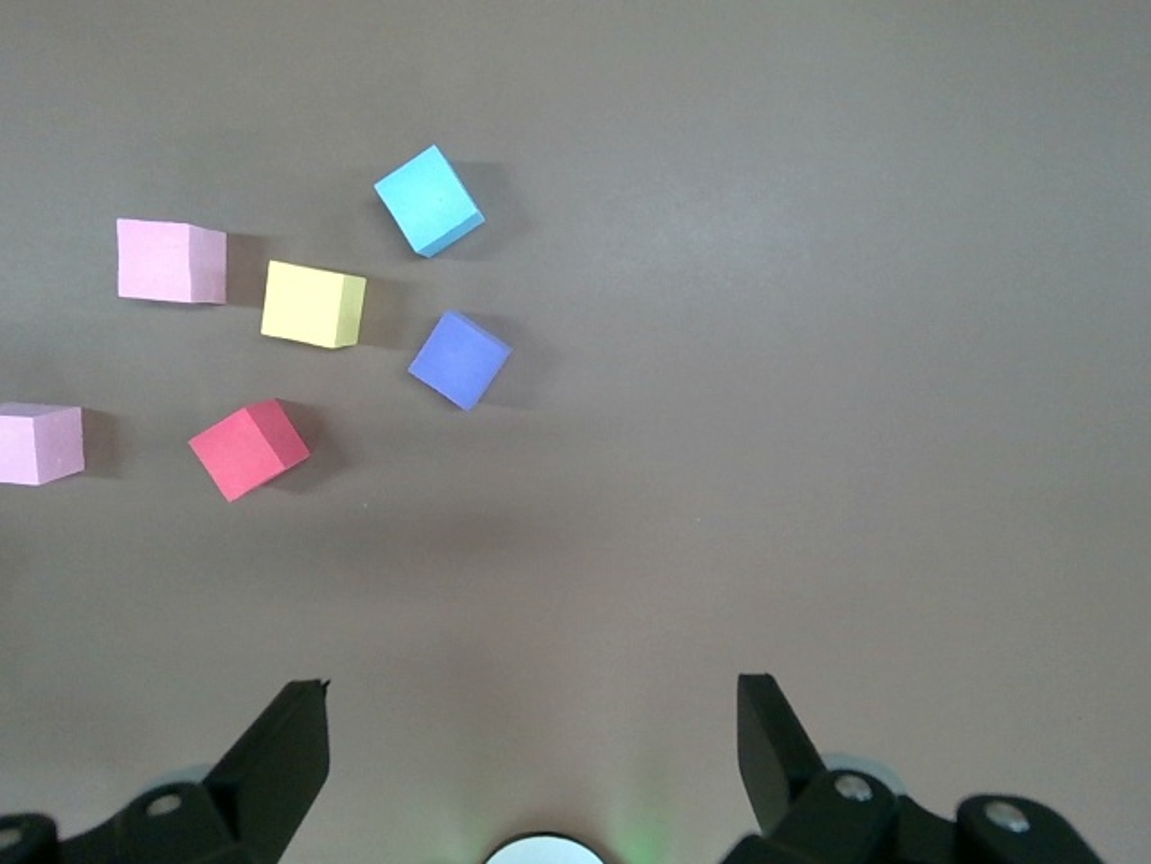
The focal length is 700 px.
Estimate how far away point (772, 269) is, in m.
0.613
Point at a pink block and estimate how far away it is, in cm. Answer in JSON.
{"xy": [173, 261], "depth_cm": 55.4}
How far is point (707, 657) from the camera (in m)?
0.680
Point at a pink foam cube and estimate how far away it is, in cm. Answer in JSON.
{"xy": [42, 436], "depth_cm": 58.2}
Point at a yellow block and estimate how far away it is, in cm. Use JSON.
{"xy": [313, 306], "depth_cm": 55.9}
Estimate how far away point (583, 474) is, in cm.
64.8
